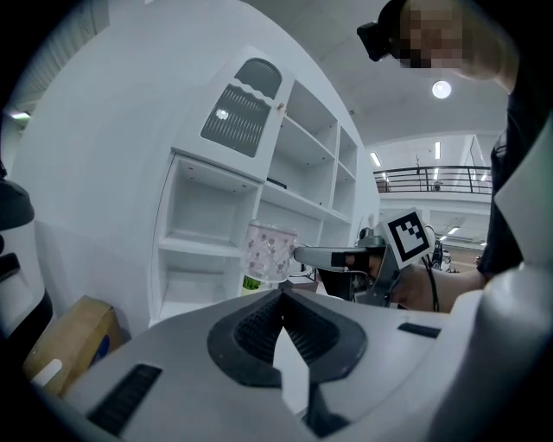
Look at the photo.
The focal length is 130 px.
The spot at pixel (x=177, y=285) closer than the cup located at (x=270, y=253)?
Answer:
No
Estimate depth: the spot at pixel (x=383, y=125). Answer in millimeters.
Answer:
3221mm
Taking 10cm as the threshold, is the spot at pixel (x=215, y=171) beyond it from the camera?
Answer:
Yes
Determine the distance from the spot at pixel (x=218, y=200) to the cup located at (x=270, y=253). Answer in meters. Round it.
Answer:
0.48m
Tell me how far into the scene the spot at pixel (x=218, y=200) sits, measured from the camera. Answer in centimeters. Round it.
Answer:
57cm
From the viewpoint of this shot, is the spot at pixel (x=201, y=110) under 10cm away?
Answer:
No
